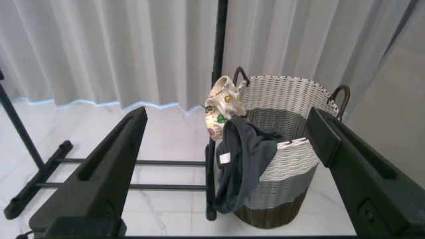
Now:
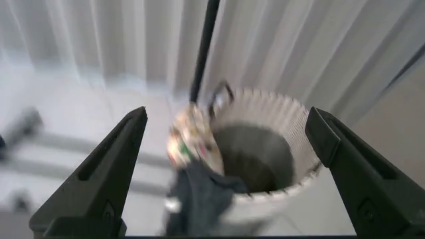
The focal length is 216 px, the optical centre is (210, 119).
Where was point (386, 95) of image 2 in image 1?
[383, 64]
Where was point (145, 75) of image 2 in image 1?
[158, 93]
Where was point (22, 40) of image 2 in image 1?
[44, 82]
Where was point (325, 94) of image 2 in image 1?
[326, 79]
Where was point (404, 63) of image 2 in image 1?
[390, 35]
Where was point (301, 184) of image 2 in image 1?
hidden
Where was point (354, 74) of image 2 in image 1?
[348, 54]
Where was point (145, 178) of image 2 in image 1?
[178, 179]
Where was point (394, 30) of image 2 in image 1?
[373, 9]
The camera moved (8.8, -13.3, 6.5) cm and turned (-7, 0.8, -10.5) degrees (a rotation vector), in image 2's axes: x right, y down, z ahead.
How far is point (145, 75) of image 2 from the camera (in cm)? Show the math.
Same point in image 1: (158, 93)
Lens distortion: small
Corrected for the turn = (158, 93) rotated by (7, -0.8, 10.5) degrees = (162, 56)
Disparity in y = 56 - 75 = -19 px
Pixels from centre = 56 - 119 = -63 px
Depth = (focal length * move down - pixels from centre * move ahead) / disparity = (216 * (-13.3) - (-63) * 6.5) / (-19) = (-2872.8 - (-409.5)) / (-19) = -2463.3 / (-19) = 129.6 cm
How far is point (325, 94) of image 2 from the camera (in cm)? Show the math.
Same point in image 1: (326, 79)
Lens distortion: small
Corrected for the turn = (326, 79) rotated by (7, -0.8, 10.5) degrees = (333, 74)
Disparity in y = 74 - 94 = -20 px
Pixels from centre = 74 - 119 = -45 px
Depth = (focal length * move down - pixels from centre * move ahead) / disparity = (216 * (-13.3) - (-45) * 6.5) / (-20) = (-2872.8 - (-292.5)) / (-20) = -2580.3 / (-20) = 129.0 cm
